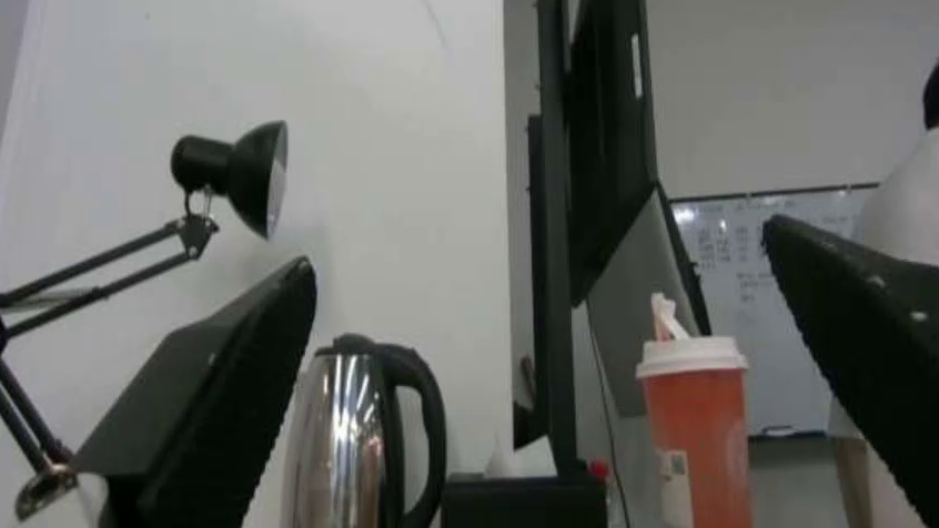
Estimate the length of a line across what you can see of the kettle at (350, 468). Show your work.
Actual span ≈ 20.0 cm
Opposite edges: (284, 464), (447, 475)
Span in pixels = √((447 − 284)² + (475 − 464)²) = 163 px
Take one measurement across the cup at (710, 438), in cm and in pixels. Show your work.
Actual span ≈ 7.0 cm
Opposite edges: (651, 441), (746, 437)
Span in pixels = √((746 − 651)² + (441 − 437)²) = 95 px
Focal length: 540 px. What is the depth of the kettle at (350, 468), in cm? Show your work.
Depth = focal length × actual span ÷ span in pixels = 540 × 20.0 ÷ 163 = 66.3 cm
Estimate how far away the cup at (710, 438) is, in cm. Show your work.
Depth = focal length × actual span ÷ span in pixels = 540 × 7.0 ÷ 95 = 39.8 cm
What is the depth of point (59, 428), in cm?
79.0
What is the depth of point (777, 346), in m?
2.59
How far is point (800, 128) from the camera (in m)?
2.88
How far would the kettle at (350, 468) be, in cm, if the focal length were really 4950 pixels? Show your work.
Depth = focal length × actual span ÷ span in pixels = 4950 × 20.0 ÷ 163 = 607.4 cm
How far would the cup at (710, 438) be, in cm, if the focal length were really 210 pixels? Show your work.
Depth = focal length × actual span ÷ span in pixels = 210 × 7.0 ÷ 95 = 15.5 cm
